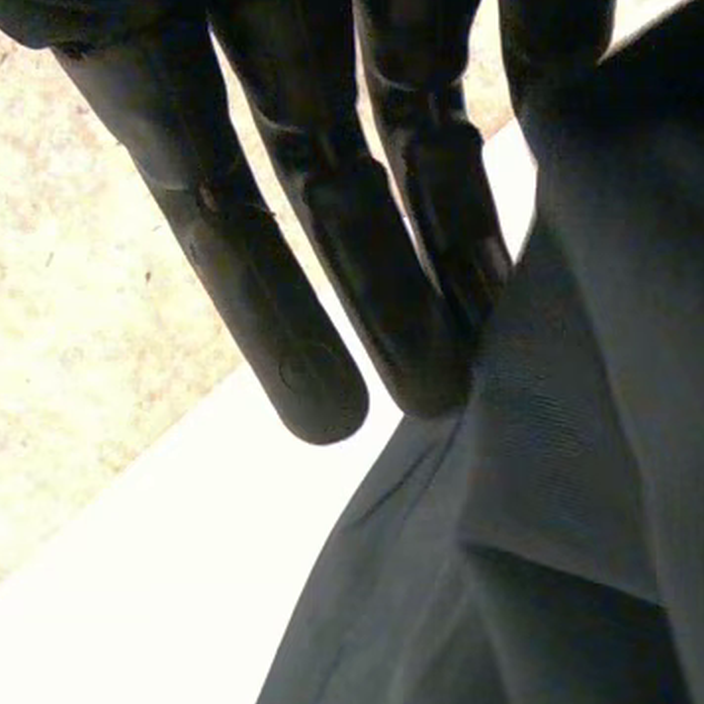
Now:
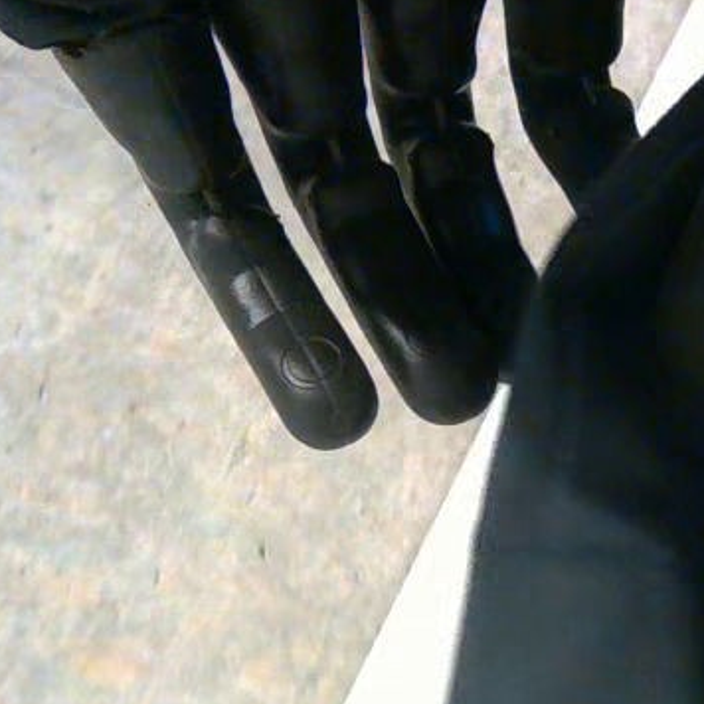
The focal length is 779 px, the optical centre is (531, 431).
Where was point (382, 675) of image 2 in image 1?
[217, 410]
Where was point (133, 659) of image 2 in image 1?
[4, 320]
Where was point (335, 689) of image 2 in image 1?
[168, 413]
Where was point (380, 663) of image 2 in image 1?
[217, 402]
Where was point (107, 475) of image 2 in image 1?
[38, 156]
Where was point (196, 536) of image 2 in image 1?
[97, 241]
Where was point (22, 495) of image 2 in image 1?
out of view
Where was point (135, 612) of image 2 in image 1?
[21, 281]
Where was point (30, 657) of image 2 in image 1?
out of view
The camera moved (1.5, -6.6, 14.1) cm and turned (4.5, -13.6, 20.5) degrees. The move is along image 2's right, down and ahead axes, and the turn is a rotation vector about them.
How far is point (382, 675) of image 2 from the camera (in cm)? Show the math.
Same point in image 1: (217, 410)
Lens distortion: small
Without the rotation = (217, 410) rotated by (-4.5, 13.6, -20.5) degrees = (434, 543)
Disparity in y = 543 − 675 = -132 px
Pixels from centre = 543 − 431 = 112 px
Depth = (focal length × move down − pixels from centre × move ahead) ÷ disparity = (779 × (-6.6) − 112 × 14.1) ÷ (-132) = (-5141.4 − 1579.2) ÷ (-132) = -6720.6 ÷ (-132) = 50.9 cm
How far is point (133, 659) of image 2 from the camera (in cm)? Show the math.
Same point in image 1: (4, 320)
Lens distortion: small
Without the rotation = (4, 320) rotated by (-4.5, 13.6, -20.5) degrees = (242, 529)
Disparity in y = 529 − 659 = -130 px
Pixels from centre = 529 − 431 = 98 px
Depth = (focal length × move down − pixels from centre × move ahead) ÷ disparity = (779 × (-6.6) − 98 × 14.1) ÷ (-130) = (-5141.4 − 1381.8) ÷ (-130) = -6523.2 ÷ (-130) = 50.2 cm
